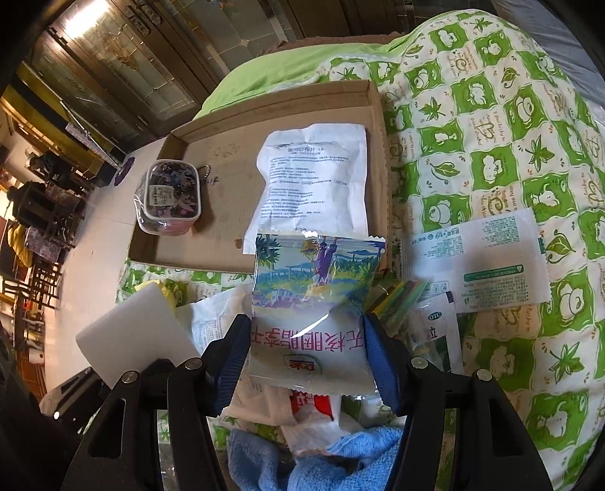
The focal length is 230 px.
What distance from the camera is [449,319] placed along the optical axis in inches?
5.43

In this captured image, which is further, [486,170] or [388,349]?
[486,170]

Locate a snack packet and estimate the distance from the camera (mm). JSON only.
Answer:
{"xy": [314, 302], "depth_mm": 113}

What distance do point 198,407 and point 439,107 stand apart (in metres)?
0.272

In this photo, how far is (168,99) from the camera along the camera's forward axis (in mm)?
1077

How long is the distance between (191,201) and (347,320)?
215mm

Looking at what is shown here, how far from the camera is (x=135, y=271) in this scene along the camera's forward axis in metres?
0.264

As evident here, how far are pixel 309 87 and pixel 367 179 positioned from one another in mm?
129

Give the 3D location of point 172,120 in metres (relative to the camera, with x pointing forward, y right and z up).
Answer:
(1.273, -0.972, 0.999)

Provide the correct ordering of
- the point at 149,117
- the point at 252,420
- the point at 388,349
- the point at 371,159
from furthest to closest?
the point at 149,117 > the point at 371,159 > the point at 252,420 > the point at 388,349

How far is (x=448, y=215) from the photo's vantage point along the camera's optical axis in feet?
0.532

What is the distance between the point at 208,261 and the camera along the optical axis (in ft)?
0.763

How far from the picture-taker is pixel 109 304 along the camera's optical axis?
1108 mm

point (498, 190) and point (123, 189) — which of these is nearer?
point (498, 190)

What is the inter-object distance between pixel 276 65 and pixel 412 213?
0.319 meters

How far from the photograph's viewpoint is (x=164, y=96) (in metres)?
1.051

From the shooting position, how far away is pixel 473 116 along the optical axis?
139 mm

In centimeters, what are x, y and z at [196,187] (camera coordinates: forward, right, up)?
(24.7, -13.0, 8.4)

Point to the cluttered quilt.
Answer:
(491,124)
